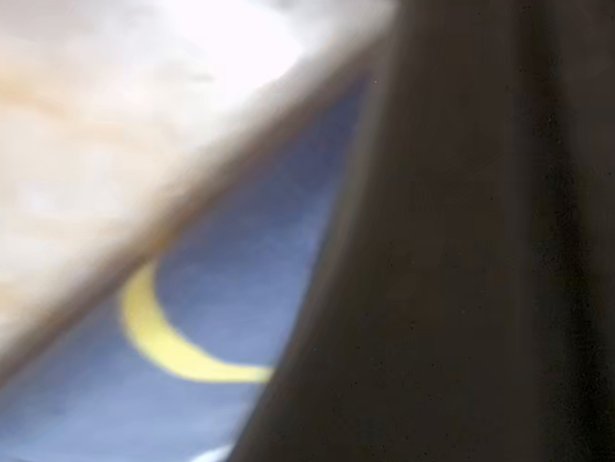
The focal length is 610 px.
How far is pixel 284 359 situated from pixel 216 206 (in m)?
0.080

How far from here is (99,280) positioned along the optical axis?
0.155 meters

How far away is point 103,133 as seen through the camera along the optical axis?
4.52 inches

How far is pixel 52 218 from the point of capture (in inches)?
5.25

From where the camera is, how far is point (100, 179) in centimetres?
12.5

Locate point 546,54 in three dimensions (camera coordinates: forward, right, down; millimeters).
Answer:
(74, 28, -20)

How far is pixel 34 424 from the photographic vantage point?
193 millimetres

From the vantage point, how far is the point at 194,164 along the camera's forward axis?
0.125 m

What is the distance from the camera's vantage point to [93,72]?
0.103m

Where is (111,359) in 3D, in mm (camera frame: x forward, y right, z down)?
(169, -55, 33)

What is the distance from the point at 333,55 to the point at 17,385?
0.147 meters

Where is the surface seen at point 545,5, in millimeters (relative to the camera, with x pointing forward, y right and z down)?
(77, 29, -27)

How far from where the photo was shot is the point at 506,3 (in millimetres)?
75

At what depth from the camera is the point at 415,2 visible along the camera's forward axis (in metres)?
0.074
